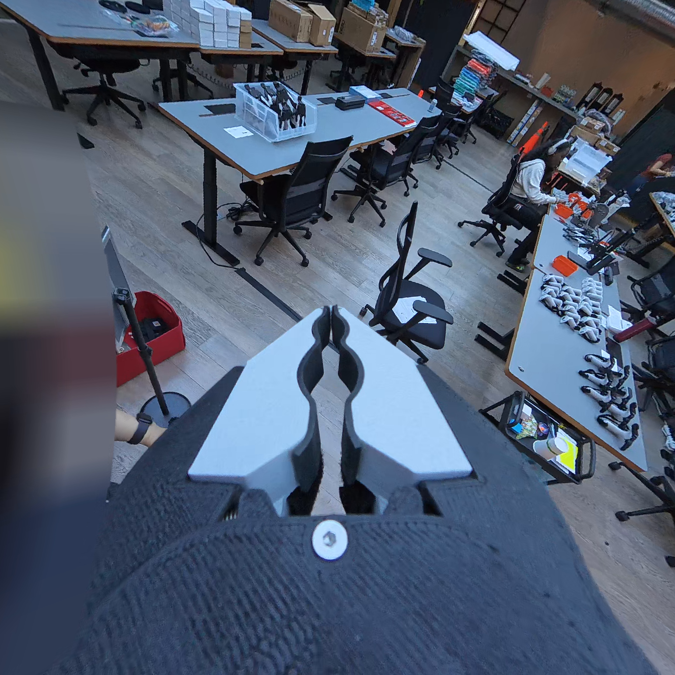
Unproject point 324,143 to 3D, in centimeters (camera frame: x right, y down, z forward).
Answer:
(-7.7, -116.1, 175.1)

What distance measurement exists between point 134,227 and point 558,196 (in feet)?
14.390

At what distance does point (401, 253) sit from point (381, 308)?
48.0 cm

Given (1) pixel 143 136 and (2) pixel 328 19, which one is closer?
(1) pixel 143 136

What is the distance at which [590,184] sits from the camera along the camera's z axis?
448.3 cm

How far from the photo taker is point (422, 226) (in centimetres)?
362.1

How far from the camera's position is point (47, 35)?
6.117ft

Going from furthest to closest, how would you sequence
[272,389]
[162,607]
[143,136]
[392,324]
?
[143,136], [392,324], [272,389], [162,607]

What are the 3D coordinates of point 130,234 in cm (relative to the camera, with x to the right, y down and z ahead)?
(-150.7, -75.6, 214.5)

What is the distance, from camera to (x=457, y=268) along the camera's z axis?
3329mm

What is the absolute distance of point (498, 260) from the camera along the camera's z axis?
374.6 centimetres

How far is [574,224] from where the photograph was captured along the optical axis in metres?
3.114

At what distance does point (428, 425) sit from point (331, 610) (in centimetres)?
4.4

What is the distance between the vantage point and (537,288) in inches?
81.06

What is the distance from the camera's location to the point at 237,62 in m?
3.032

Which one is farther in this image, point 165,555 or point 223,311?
point 223,311

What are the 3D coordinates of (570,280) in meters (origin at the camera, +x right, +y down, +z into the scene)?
(1.782, -0.443, 2.271)

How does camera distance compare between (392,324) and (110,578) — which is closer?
(110,578)

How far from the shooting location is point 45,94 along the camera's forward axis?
8.892 ft

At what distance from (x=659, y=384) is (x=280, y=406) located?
438.5 cm

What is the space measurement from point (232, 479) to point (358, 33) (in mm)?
6855

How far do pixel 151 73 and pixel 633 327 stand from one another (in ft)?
18.132

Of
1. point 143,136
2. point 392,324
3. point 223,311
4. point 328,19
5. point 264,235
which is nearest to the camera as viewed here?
point 392,324
